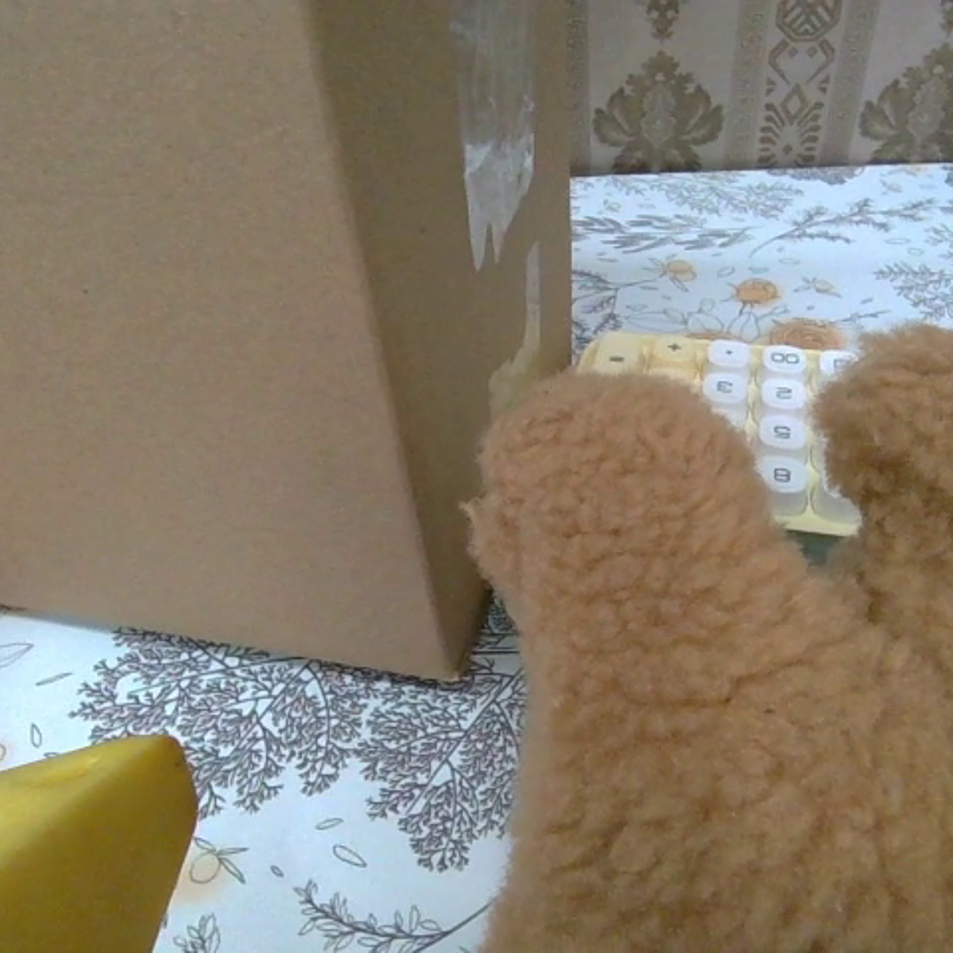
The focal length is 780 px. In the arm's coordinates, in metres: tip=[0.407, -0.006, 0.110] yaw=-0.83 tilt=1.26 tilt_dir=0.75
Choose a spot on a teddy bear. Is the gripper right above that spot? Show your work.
Teddy bear: at (803, 658)
Spot straight below the gripper: (579, 771)
Error right in the image ≈ 0.026 m
Error up in the image ≈ 0.005 m
Image right, in the arm's axes = (cos(yaw), sin(yaw)) = (cos(-0.83), sin(-0.83)) = (0.675, -0.738)
Image up, in the arm's axes = (-sin(yaw), cos(yaw)) = (0.738, 0.675)
Move = error right * image right + error up * image up = 0.026 * (0.675, -0.738) + 0.005 * (0.738, 0.675) = (0.021, -0.016) m
Target = tip + move = (0.407, -0.006) + (0.021, -0.016) = (0.428, -0.022) m
Length of the move = sqrt(0.021^2 + (-0.016)^2) = 0.026 m
Lined up (within 0.02 m)? 0.026 >= 0.02, so no
